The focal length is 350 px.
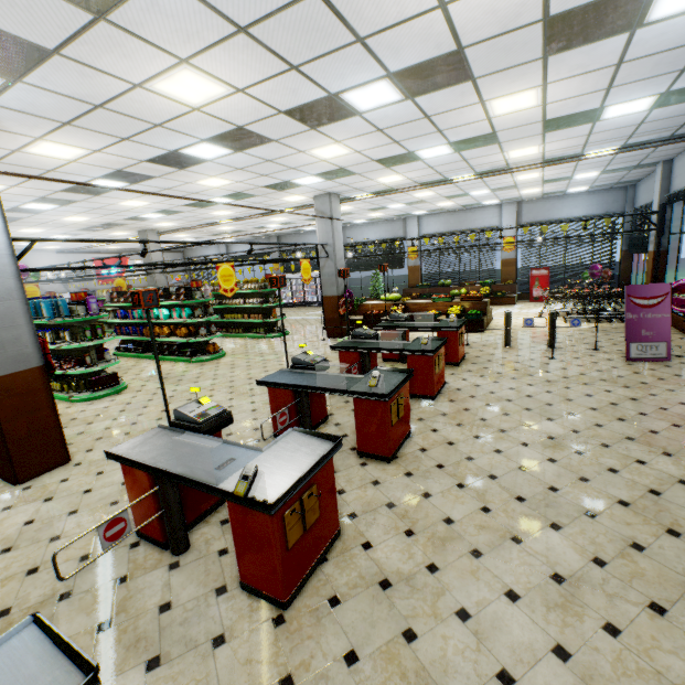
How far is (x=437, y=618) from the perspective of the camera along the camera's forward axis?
2.65m

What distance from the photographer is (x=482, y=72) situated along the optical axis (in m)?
4.74

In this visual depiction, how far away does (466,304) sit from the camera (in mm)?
12812

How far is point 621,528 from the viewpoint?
3.32 m

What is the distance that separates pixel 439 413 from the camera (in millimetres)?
6088

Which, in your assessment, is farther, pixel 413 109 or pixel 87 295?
pixel 87 295

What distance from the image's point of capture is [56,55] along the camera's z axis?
145 inches

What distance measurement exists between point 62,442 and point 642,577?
23.3 ft

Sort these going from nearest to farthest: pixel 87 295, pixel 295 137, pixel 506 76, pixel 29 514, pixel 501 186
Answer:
1. pixel 29 514
2. pixel 506 76
3. pixel 295 137
4. pixel 87 295
5. pixel 501 186

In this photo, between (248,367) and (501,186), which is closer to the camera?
(248,367)

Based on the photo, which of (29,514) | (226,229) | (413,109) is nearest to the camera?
(29,514)

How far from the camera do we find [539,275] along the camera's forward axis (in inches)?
691

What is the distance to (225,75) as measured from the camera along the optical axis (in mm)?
4319

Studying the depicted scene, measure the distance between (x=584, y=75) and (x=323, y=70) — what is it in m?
3.82

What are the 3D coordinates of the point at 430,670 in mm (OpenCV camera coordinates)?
(578, 2142, 2318)

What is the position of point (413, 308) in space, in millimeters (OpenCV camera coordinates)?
(2762, -1336, 13761)

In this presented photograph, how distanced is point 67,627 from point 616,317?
14583 mm

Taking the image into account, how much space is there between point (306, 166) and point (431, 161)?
3227mm

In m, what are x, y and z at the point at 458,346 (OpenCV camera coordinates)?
(2.76, 0.10, 8.38)

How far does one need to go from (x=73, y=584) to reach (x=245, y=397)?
14.9ft

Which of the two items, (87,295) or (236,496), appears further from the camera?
(87,295)

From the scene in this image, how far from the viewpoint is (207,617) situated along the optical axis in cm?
281

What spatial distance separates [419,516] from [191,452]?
7.89 feet
